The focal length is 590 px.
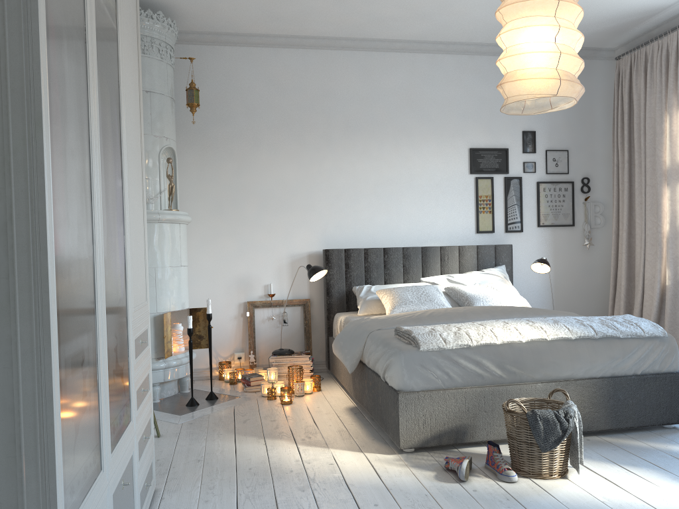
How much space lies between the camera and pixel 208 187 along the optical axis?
4.85m

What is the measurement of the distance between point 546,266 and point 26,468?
4359mm

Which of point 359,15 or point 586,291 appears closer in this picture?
point 359,15

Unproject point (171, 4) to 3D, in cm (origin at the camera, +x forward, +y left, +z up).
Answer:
(421, 120, 186)

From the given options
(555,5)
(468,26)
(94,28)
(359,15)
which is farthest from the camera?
(468,26)

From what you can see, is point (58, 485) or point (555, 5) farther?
point (555, 5)

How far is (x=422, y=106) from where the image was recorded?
17.0 ft

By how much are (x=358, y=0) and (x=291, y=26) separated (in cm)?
69

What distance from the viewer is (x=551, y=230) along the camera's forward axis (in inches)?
214

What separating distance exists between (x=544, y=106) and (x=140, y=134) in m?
1.72

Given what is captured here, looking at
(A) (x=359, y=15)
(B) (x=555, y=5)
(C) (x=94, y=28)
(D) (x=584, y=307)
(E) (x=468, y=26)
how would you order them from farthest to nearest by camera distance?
(D) (x=584, y=307), (E) (x=468, y=26), (A) (x=359, y=15), (B) (x=555, y=5), (C) (x=94, y=28)

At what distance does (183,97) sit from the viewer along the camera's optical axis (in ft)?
15.7

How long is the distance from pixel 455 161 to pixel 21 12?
14.6 feet

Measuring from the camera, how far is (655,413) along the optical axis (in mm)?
3161

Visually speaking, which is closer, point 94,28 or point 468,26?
point 94,28

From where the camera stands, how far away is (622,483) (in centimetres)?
250

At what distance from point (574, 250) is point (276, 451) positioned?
3.67 meters

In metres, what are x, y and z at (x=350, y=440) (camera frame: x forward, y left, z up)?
(3.18, -0.06, -0.95)

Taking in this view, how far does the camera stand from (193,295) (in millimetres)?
4844

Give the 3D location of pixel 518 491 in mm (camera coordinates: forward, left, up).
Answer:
(2455, -746, -945)

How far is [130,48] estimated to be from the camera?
2299 millimetres

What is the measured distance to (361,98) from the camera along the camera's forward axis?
5073 millimetres

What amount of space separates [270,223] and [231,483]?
8.81 feet
